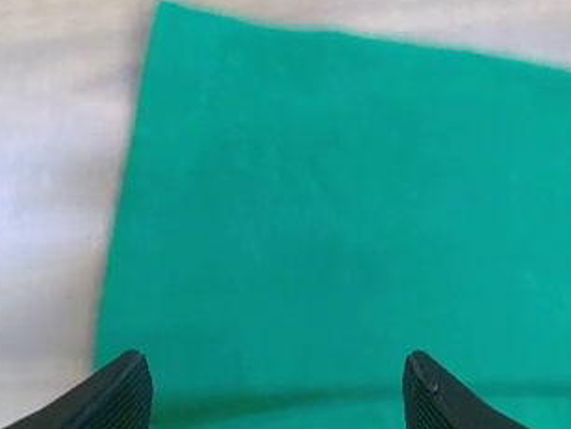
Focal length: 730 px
What's the depth of the spot at column 173, row 281 in this frame?
[A] 230 mm [B] 146 mm

A

Which object, the spot at column 449, row 251 or the spot at column 78, row 418, has more distance to the camera?
[A] the spot at column 449, row 251 [B] the spot at column 78, row 418

A

camera to the spot at column 143, row 318 distance pls
[A] 390 mm [B] 79 mm [C] 229 mm [D] 134 mm

C

The spot at column 208, row 181 — depth?
[A] 231 mm [B] 96 mm [C] 149 mm [D] 359 mm

A

Kindly provide the distance between the spot at column 78, row 418 and the spot at column 143, row 318.
[A] 87 mm [B] 125 mm

B

